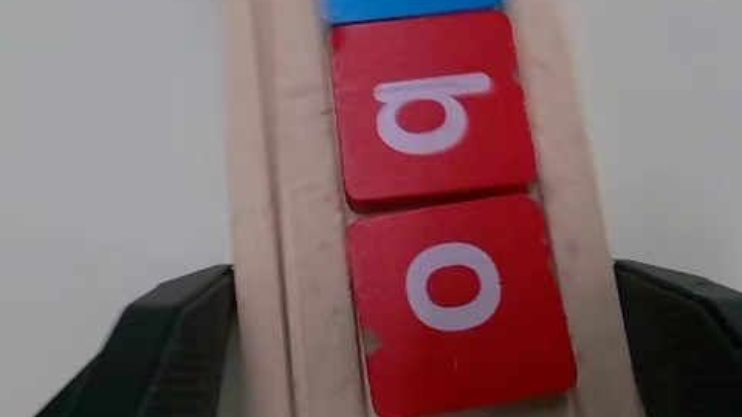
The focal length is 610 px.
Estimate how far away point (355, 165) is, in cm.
9.3
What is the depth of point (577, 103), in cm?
10.3
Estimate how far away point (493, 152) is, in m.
0.093
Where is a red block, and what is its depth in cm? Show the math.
Pixel: (465, 330)
Endpoints: (444, 207), (477, 407)
Size in pixels = √((477 − 444)² + (407 − 207)²) = 203 px
Physical size ≈ 2.9 cm
Distance from the camera = focal length × physical size / size in pixels = 610 × 2.9 / 203 = 8.7 cm
